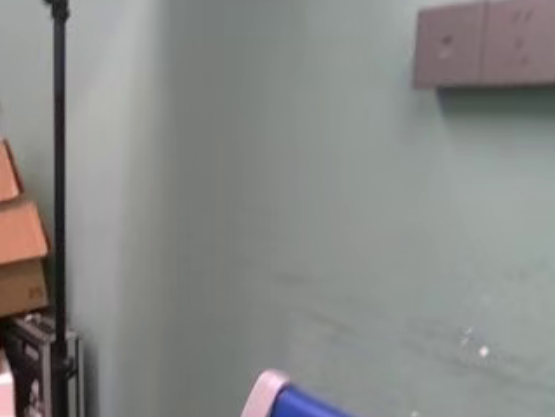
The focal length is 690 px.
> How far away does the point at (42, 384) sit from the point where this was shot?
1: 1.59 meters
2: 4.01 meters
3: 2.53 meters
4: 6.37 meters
1
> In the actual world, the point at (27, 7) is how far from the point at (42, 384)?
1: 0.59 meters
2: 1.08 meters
2
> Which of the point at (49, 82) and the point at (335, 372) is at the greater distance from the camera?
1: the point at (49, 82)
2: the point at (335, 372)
1
